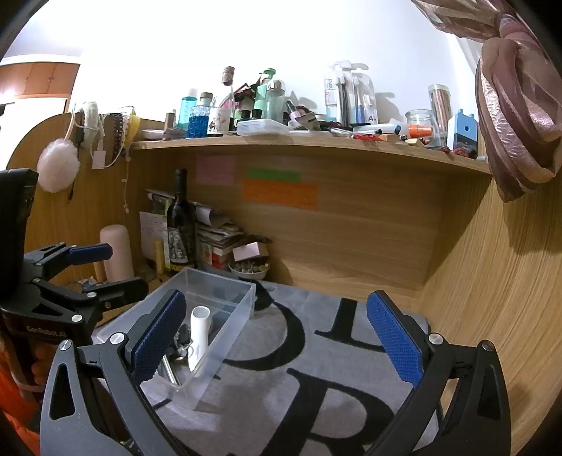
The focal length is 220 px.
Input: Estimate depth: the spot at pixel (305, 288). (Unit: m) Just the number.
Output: 0.538
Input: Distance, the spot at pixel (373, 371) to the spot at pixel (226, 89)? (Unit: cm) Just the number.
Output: 63.7
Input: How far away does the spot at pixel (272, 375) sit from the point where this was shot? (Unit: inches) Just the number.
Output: 10.2
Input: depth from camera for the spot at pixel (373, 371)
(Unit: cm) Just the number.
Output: 25.9
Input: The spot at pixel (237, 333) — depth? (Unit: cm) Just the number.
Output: 32.5
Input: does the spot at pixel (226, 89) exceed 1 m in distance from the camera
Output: No
